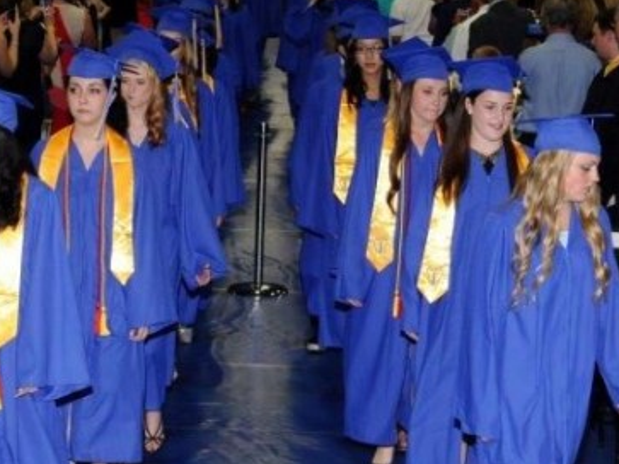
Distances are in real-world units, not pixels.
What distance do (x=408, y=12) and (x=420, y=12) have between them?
3.9 inches

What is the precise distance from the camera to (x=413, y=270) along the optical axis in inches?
310

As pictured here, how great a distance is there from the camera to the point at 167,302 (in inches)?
309

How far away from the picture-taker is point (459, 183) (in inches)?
299

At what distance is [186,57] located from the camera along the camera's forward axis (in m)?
10.4

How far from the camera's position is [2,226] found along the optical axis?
21.2ft

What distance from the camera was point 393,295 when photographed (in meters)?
8.42

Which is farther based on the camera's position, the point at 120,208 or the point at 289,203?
the point at 289,203

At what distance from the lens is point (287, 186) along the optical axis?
15.5 meters

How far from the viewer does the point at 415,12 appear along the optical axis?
14531mm

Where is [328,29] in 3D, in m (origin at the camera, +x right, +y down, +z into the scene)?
(0.12, -1.30, 12.57)

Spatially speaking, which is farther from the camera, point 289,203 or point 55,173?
point 289,203

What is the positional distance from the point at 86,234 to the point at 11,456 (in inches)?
47.5

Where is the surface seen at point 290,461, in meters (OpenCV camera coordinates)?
(-0.08, 1.03, 8.79)

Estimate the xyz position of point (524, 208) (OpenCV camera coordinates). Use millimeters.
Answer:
(691, -74, 6292)

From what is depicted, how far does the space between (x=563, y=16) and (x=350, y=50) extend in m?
1.96

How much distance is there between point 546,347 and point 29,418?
1780mm

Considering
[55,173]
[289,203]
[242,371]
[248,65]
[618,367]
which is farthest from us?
[248,65]

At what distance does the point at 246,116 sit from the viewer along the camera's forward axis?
19291 mm

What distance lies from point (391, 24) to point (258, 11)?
422 inches

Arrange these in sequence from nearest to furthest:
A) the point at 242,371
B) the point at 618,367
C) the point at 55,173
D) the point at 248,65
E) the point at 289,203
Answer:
the point at 618,367, the point at 55,173, the point at 242,371, the point at 289,203, the point at 248,65

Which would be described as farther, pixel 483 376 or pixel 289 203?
pixel 289 203

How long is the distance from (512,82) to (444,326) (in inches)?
40.2
